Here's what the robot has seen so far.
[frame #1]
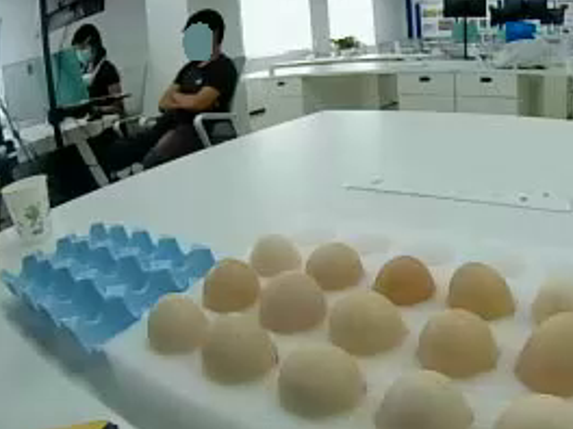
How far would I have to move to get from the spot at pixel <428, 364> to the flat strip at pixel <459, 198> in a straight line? 14.1 inches
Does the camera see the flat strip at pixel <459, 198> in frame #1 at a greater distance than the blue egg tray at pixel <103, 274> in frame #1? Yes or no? Yes
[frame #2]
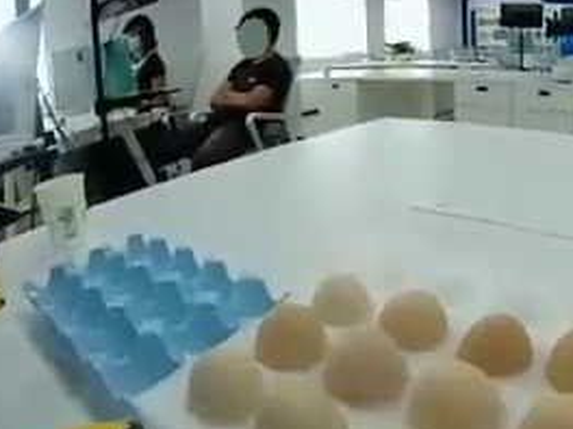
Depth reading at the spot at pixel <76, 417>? 10.4 inches
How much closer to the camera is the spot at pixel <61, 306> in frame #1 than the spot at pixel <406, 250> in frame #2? 4.4 inches
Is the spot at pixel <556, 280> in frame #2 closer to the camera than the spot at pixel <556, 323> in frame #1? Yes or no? No
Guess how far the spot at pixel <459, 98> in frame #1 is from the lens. 105.8 inches
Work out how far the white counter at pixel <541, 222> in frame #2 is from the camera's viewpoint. 18.4 inches
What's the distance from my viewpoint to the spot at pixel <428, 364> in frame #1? 8.4 inches
